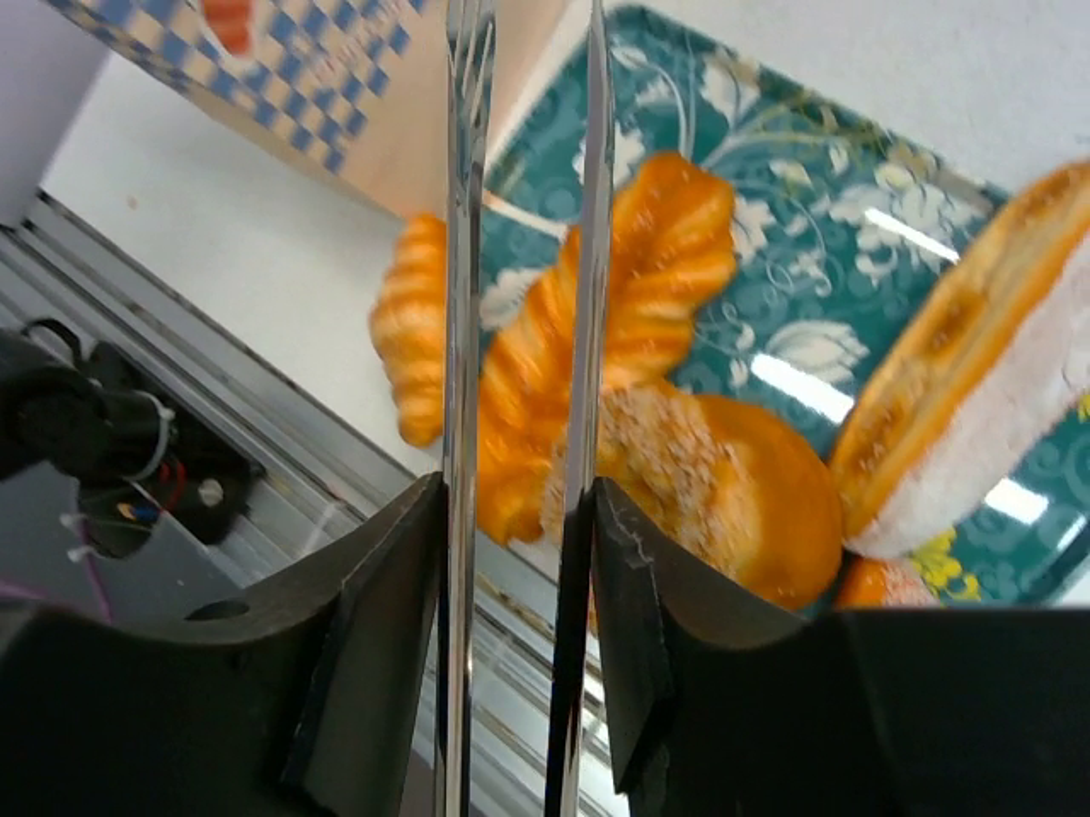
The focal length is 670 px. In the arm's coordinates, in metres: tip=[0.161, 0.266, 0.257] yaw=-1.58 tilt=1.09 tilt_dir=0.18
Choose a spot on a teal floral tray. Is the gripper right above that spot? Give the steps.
Teal floral tray: at (854, 217)
Spot straight below the gripper: (684, 517)
Gap right in the image ~ 0.097 m
Gap up in the image ~ 0.159 m
Image right, in the arm's axes = (cos(yaw), sin(yaw)) = (cos(-1.58), sin(-1.58)) = (-0.009, -1.000)
Image up, in the arm's axes = (-sin(yaw), cos(yaw)) = (1.000, -0.009)
Move = gap right * image right + gap up * image up = 0.097 * (-0.009, -1.000) + 0.159 * (1.000, -0.009) = (0.158, -0.098) m
New position = tip + move = (0.161, 0.266) + (0.158, -0.098) = (0.319, 0.168) m
Length of the move = sqrt(0.158**2 + (-0.098)**2) = 0.186 m
Lined up (within 0.02 m)? 0.186 >= 0.02, so no
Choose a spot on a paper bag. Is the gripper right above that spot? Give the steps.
Paper bag: at (334, 84)
Spot straight below the gripper: (684, 517)
Gap right in the image ~ -0.143 m
Gap up in the image ~ 0.208 m
Image right, in the arm's axes = (cos(yaw), sin(yaw)) = (cos(-1.58), sin(-1.58)) = (-0.009, -1.000)
Image up, in the arm's axes = (-sin(yaw), cos(yaw)) = (1.000, -0.009)
Move = gap right * image right + gap up * image up = -0.143 * (-0.009, -1.000) + 0.208 * (1.000, -0.009) = (0.209, 0.141) m
New position = tip + move = (0.161, 0.266) + (0.209, 0.141) = (0.370, 0.407) m
Length of the move = sqrt(0.209**2 + 0.141**2) = 0.252 m
Lined up (within 0.02 m)? 0.252 >= 0.02, so no
